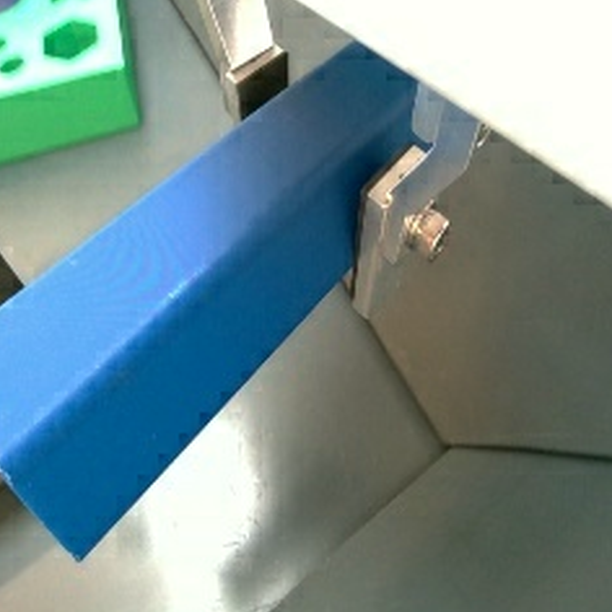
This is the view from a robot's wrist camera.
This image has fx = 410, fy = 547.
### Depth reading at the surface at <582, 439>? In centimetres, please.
21.2 cm

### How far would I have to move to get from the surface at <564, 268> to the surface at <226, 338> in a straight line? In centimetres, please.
19.7 cm

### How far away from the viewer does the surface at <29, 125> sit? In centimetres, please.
35.1 cm

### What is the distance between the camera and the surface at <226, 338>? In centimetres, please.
10.1 cm

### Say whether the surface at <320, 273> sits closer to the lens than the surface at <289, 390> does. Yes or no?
yes

